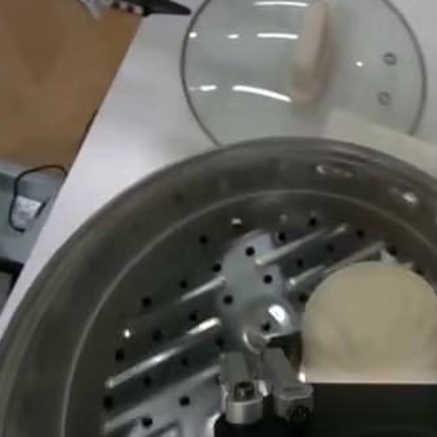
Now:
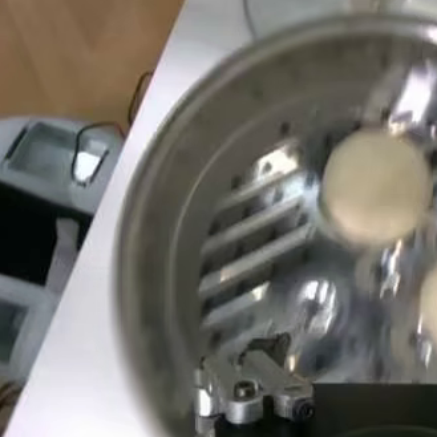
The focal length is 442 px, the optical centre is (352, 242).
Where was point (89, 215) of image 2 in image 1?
[19, 269]
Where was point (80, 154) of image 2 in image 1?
[19, 199]
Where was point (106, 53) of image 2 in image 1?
[55, 90]
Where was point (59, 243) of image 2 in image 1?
out of view
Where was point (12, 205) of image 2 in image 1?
out of view
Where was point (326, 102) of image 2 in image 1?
[258, 210]
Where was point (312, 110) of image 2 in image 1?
[243, 219]
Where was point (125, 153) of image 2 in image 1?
[51, 232]
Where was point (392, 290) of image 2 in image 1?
hidden
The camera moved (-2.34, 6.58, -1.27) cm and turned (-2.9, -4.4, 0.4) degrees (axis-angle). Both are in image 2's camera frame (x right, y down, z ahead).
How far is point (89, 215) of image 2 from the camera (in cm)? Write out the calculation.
Match in image 1: (19, 269)
Lens distortion: too large to triangulate
Depth ≈ 93.3 cm
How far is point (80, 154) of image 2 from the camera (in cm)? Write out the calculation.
Match in image 1: (19, 199)
Lens distortion: too large to triangulate
Depth ≈ 104.7 cm
